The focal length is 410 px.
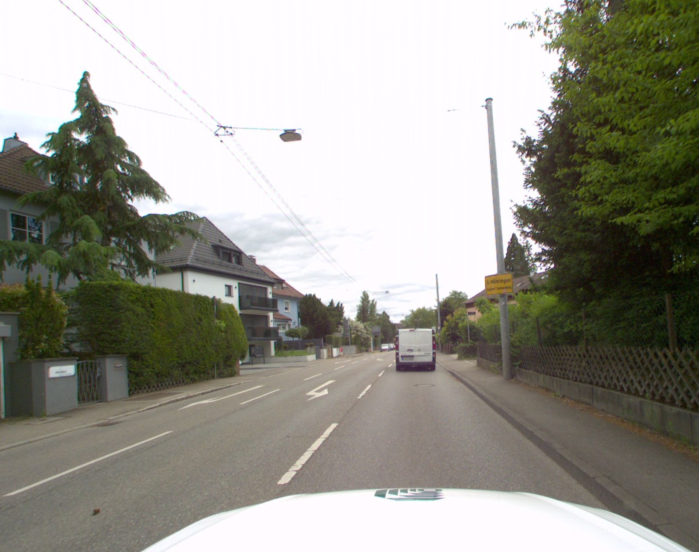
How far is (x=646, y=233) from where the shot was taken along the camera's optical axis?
16.7ft

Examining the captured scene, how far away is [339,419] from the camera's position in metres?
7.53

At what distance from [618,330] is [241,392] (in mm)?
11052

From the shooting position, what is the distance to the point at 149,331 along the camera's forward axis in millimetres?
14687

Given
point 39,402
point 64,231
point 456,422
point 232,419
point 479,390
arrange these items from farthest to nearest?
point 64,231
point 39,402
point 479,390
point 232,419
point 456,422

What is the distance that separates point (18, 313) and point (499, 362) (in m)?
13.6

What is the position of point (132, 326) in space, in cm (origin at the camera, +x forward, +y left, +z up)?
(1415, 678, -169)

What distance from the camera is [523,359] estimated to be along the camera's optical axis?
10694mm

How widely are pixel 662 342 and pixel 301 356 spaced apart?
3283 cm

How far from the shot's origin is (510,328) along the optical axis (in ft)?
47.4

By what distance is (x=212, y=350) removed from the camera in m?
18.6

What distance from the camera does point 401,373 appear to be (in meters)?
16.8

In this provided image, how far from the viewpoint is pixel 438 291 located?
1756 inches

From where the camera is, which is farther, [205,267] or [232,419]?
[205,267]

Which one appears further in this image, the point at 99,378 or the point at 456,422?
the point at 99,378

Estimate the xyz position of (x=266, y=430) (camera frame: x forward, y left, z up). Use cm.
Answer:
(687, 134, -256)

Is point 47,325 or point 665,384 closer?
point 665,384

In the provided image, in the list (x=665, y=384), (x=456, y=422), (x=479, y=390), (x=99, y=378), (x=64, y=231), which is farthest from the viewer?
(x=64, y=231)

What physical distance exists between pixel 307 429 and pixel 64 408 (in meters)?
8.25

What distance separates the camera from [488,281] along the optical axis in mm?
12244

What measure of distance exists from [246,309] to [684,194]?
113ft

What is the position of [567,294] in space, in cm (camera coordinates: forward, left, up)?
(906, -509, -42)

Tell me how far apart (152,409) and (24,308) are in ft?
13.2
